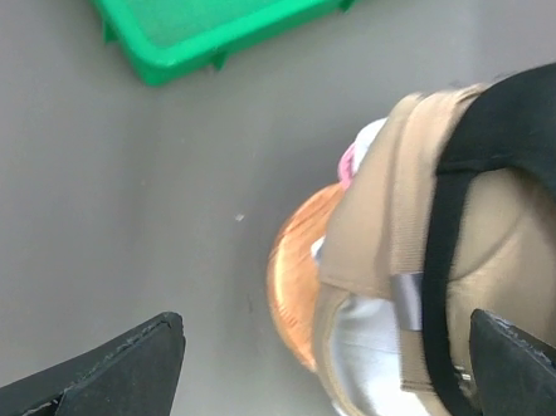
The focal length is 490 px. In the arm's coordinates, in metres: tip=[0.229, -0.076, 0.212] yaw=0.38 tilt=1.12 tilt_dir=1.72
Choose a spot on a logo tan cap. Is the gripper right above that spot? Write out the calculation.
Logo tan cap: at (371, 258)
Spot straight below the gripper: (201, 342)
Offset right in the image ≈ 0.028 m
Offset up in the image ≈ 0.025 m
Image right, in the arm's axes = (cos(yaw), sin(yaw)) = (cos(0.38), sin(0.38)) = (0.929, 0.371)
Image up, in the arm's axes = (-sin(yaw), cos(yaw)) = (-0.371, 0.929)
Move = offset right × image right + offset up × image up = 0.028 × (0.929, 0.371) + 0.025 × (-0.371, 0.929) = (0.017, 0.034) m
New position = tip + move = (0.229, -0.076) + (0.017, 0.034) = (0.246, -0.042) m
Distance to move = √(0.017² + 0.034²) = 0.038 m
Lined up (within 0.02 m)? 0.038 ≥ 0.02, so no
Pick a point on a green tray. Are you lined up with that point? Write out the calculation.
Green tray: at (179, 13)
Spot straight below the gripper: (201, 342)
Offset right in the image ≈ -0.029 m
Offset up in the image ≈ 0.232 m
Image right, in the arm's axes = (cos(yaw), sin(yaw)) = (cos(0.38), sin(0.38)) = (0.929, 0.371)
Image up, in the arm's axes = (-sin(yaw), cos(yaw)) = (-0.371, 0.929)
Move = offset right × image right + offset up × image up = -0.029 × (0.929, 0.371) + 0.232 × (-0.371, 0.929) = (-0.113, 0.205) m
New position = tip + move = (0.229, -0.076) + (-0.113, 0.205) = (0.116, 0.129) m
Distance to move = √((-0.113)² + 0.205²) = 0.234 m
Lined up (within 0.02 m)? 0.234 ≥ 0.02, so no
